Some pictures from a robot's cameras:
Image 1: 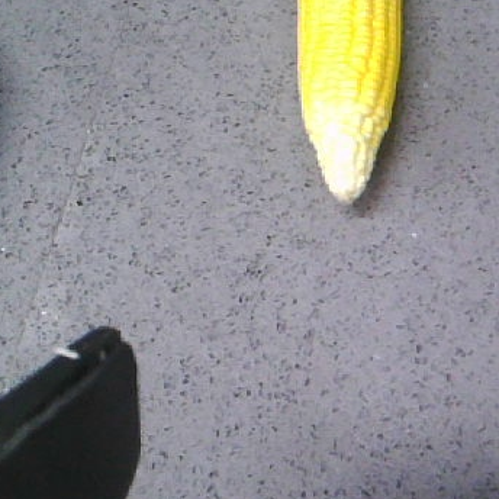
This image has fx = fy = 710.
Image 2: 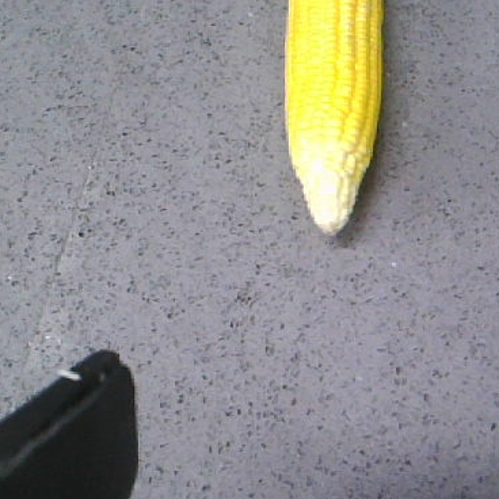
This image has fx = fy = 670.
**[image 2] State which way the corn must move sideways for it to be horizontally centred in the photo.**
left

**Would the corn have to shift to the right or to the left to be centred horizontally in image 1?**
left

